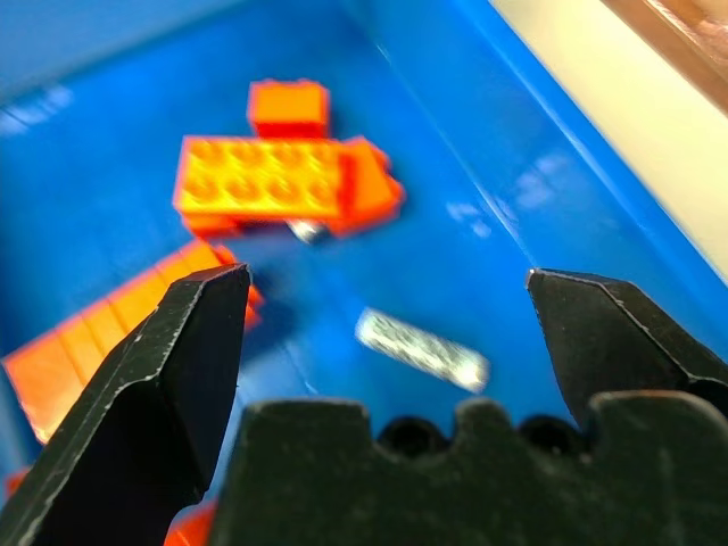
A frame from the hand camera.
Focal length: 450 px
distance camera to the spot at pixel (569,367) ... 9 cm.
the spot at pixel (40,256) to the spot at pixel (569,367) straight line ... 20 cm.
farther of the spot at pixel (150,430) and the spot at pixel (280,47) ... The spot at pixel (280,47).
